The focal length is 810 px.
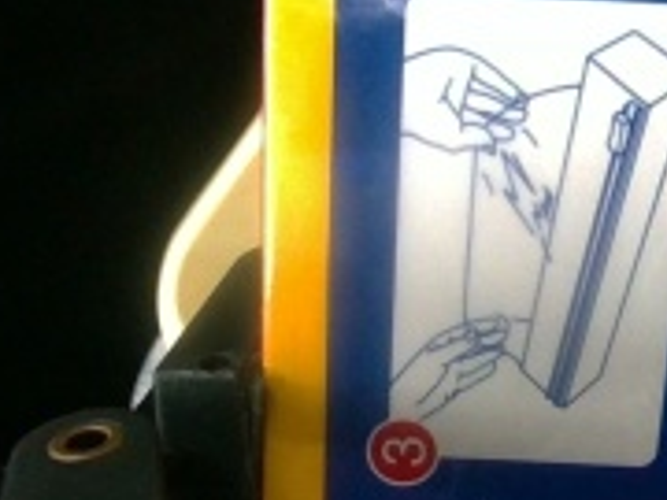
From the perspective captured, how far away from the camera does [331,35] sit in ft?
0.23

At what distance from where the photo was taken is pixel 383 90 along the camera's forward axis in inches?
2.83

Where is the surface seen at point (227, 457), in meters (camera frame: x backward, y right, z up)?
(-0.076, -0.009, -0.019)

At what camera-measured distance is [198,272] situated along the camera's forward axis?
13.34 inches

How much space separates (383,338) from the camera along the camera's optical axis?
0.08 meters

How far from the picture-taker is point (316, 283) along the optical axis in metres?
0.08

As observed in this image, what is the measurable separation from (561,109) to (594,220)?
10mm

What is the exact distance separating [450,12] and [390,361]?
1.27 inches

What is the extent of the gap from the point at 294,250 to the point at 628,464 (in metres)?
0.04

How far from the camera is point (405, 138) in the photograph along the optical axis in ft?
0.24

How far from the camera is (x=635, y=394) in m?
0.07

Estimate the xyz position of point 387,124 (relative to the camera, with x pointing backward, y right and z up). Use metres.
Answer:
(-0.072, 0.005, 0.011)

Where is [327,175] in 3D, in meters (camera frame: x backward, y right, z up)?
(-0.074, 0.000, 0.007)

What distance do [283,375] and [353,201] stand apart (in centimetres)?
1.8

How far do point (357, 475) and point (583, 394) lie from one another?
0.076 ft

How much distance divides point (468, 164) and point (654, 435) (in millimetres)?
31

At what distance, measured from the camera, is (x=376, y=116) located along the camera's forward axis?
0.238 ft

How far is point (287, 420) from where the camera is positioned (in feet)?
0.26
